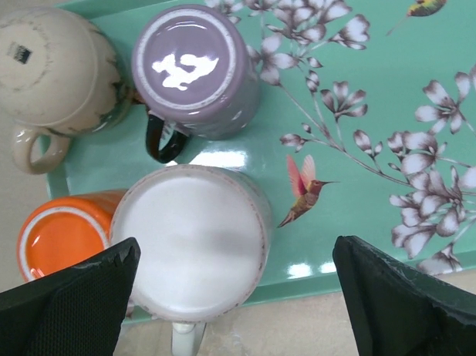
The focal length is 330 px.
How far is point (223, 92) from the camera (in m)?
0.226
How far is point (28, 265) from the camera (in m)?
0.241
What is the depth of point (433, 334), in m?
0.076
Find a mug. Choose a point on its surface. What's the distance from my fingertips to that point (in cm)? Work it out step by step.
Where the fingertips would meet: pixel (243, 244), depth ≈ 14.8 cm
Mug: pixel (194, 212), depth ≈ 20.5 cm
Forward = object depth − fingertip depth = 20.5 − 14.8 = 5.7 cm
Right of the fingertips ≈ -3.4 cm
Down from the fingertips ≈ -1.0 cm
Total distance = √(forward² + right² + down²) = √(5.7² + (-3.4)² + (-1.0)²) = 6.7 cm
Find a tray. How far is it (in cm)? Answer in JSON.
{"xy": [440, 193], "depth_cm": 30.2}
